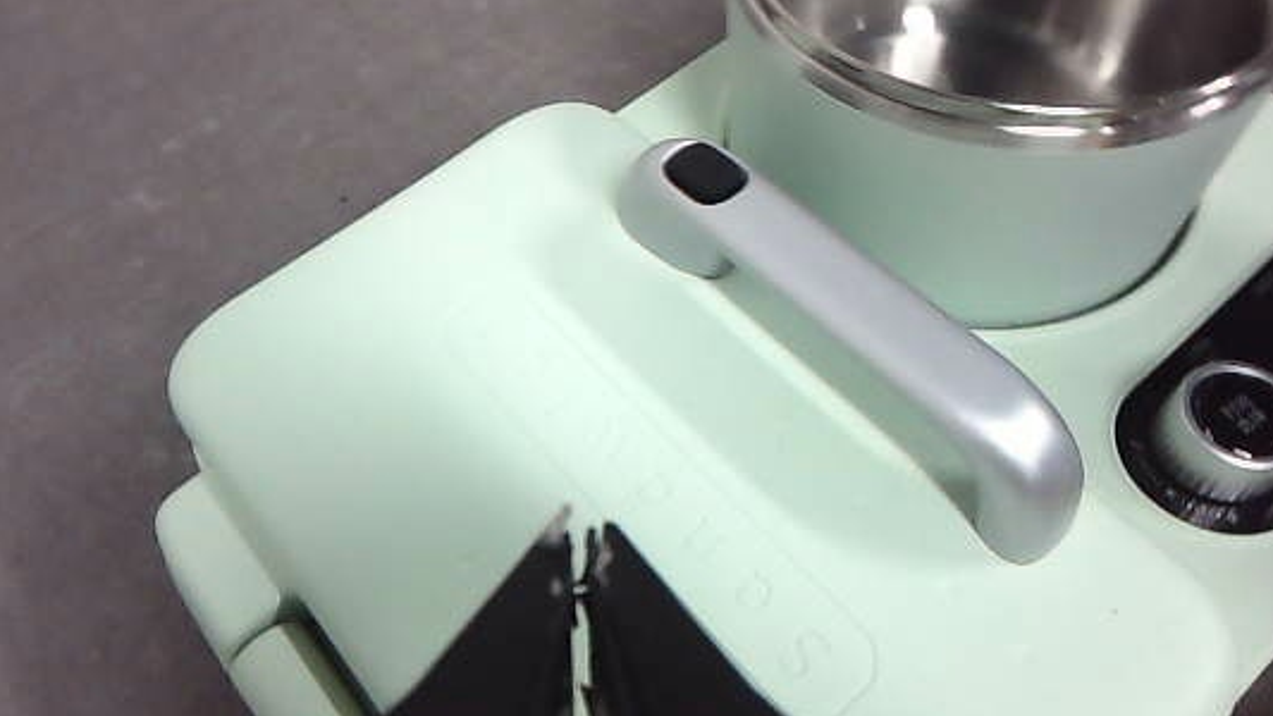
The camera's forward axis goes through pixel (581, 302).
How many cm is the grey cover handle from the camera along each axis? The axes are x right, y down, z forward; give signed x, y, z.
Answer: (6.6, 1.1, 25.5)
